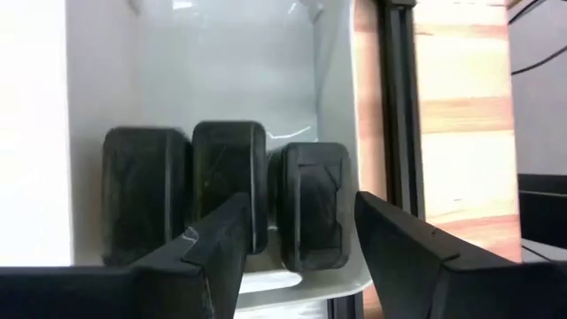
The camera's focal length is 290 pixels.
> Estimate the distance between the camera and the spot at pixel (427, 42). In centimetres, please.
Roughly 24 cm.
> How far is the spot at pixel (380, 185) from where the picture was taken? In centimetres, please.
Roughly 23 cm.
> The spot at pixel (275, 235) from the spot at pixel (244, 252), distance? In centimetres, please.
Roughly 6 cm.
> Report the depth value at the spot at pixel (286, 87). In centimetres, please.
Roughly 22 cm.
